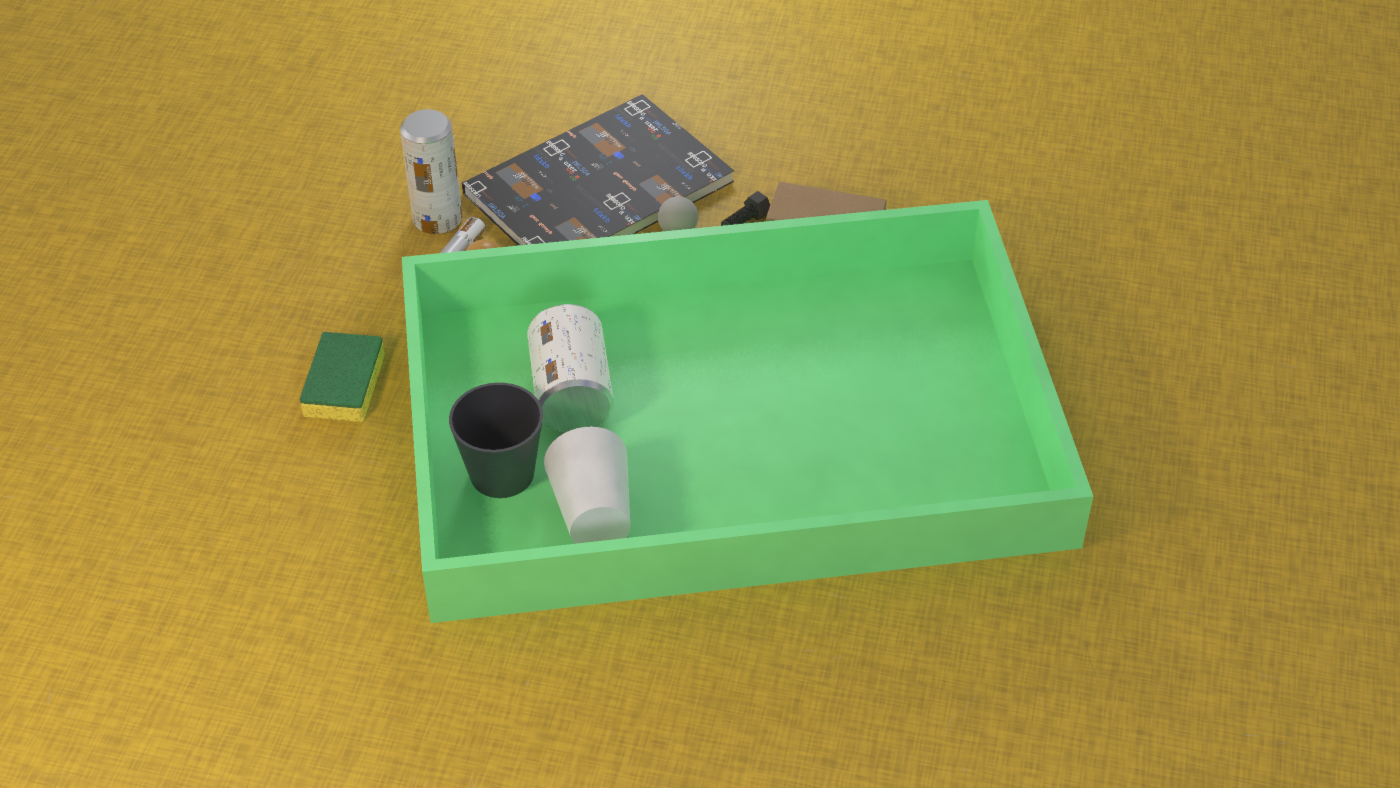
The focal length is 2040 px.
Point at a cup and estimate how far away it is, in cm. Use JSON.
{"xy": [496, 429], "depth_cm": 194.3}
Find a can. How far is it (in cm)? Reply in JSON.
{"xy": [570, 367], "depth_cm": 193.5}
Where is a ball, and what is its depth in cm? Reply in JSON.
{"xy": [677, 214], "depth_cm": 213.9}
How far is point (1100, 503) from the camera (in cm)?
192.3
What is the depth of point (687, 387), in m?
2.019
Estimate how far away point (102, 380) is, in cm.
202.9
